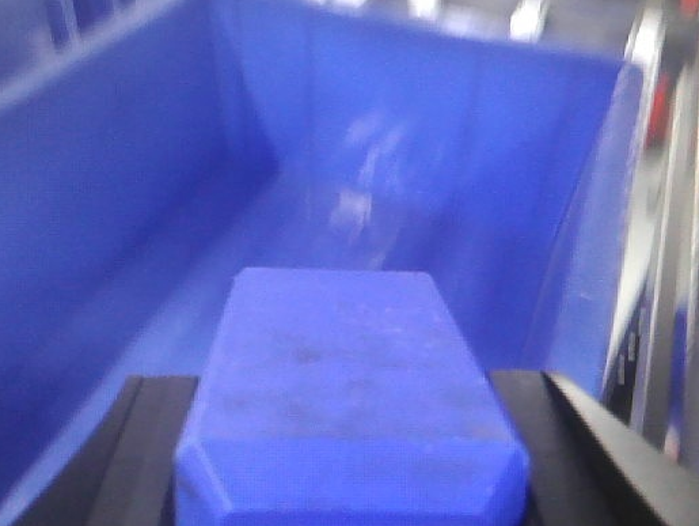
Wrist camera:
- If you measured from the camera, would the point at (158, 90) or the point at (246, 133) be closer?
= point at (158, 90)
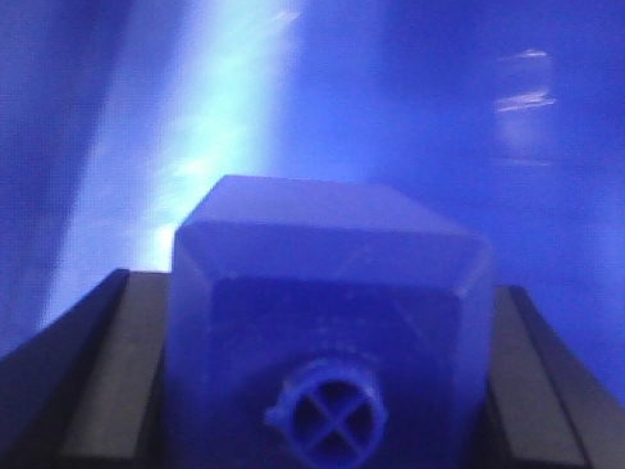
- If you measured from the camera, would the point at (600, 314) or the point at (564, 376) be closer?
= point at (564, 376)
